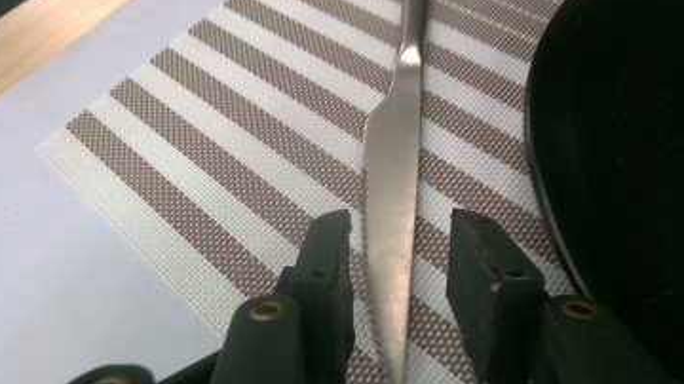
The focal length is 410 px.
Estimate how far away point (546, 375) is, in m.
0.07
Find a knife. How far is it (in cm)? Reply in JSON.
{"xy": [392, 132], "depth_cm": 15.3}
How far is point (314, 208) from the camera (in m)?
0.14
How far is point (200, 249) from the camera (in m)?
0.14
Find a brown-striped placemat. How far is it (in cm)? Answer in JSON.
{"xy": [208, 156], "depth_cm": 15.9}
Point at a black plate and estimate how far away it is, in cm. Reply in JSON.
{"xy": [645, 96], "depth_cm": 13.7}
